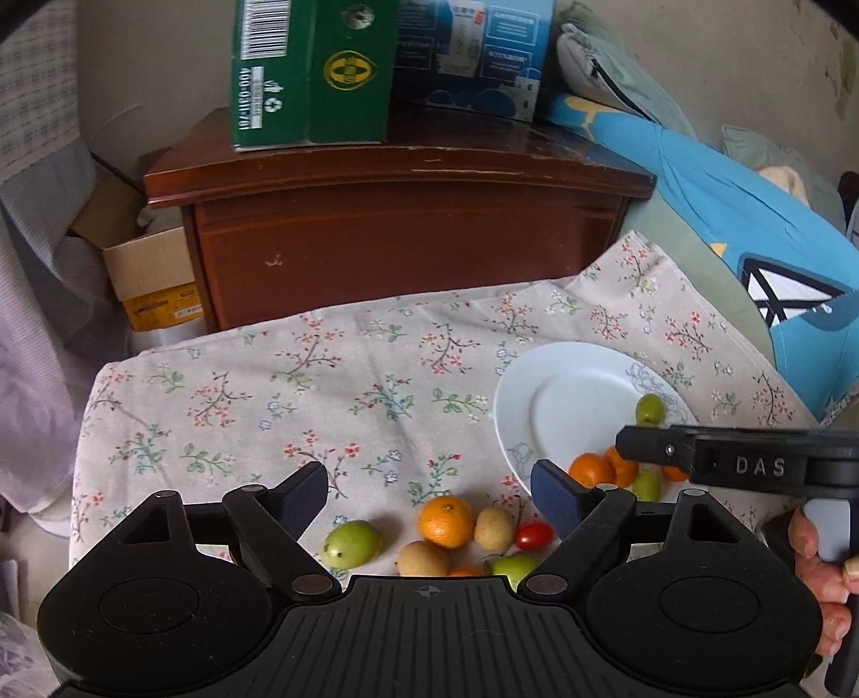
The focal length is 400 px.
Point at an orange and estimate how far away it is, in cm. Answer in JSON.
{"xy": [445, 520], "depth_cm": 22.7}
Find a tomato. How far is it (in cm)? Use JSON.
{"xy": [532, 536], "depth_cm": 23.5}
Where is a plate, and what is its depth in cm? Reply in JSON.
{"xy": [565, 398], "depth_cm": 33.6}
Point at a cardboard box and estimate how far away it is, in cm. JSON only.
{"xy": [311, 64], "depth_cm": 20.4}
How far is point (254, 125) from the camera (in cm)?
22.5
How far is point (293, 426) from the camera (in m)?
0.289
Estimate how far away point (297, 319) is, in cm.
35.9
